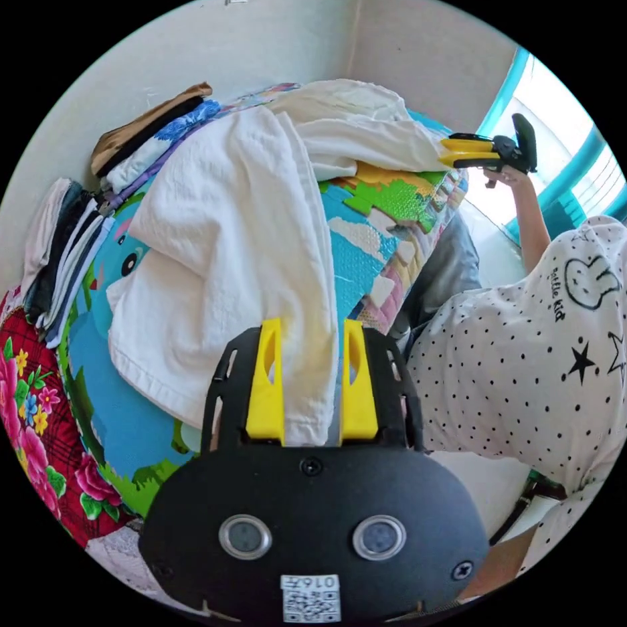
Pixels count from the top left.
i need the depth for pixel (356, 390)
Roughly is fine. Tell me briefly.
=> Somewhere near 3 in.
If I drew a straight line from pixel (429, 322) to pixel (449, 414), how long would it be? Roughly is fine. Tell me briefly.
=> Straight line: 10 in.
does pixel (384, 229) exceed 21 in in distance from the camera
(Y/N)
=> N
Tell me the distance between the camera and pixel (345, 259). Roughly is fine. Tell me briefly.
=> Somewhere near 11 in.
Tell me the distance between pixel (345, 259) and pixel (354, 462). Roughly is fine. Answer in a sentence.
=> They're about 10 in apart.
